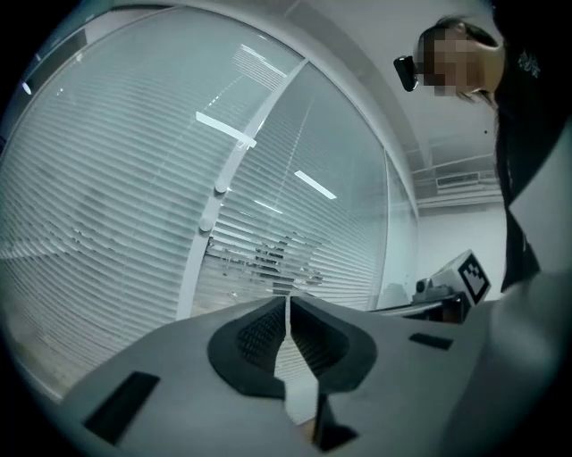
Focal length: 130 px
### Measure how far pixel [396, 202] and pixel [312, 118] are from each other. I need it in millimetres.
Looks like 1231 mm.

### Give me the depth of pixel [262, 279]. I need it in millimetres.
That's 396 mm.

### Camera-to-pixel [401, 173] range (millimetres)?
The camera is 1494 mm from pixel [401, 173].

### Please report the distance between the lens and pixel [240, 228]. I need it in millimetres.
371 mm from the camera.

### How far does pixel [298, 245] lie from the point of view of this shot (millimetres)?
475 mm.

### which of pixel [279, 171] and pixel [396, 202] does the camera see from farther away
Pixel [396, 202] is deeper.

### Work out how far pixel [312, 118] is from the camera's viewpoint. I need it in millimetres.
Somewhere near 556 mm.

### Could you work out the distance between pixel [262, 279] and pixel [240, 228] (millimetres)?
Roughly 171 mm in a straight line.

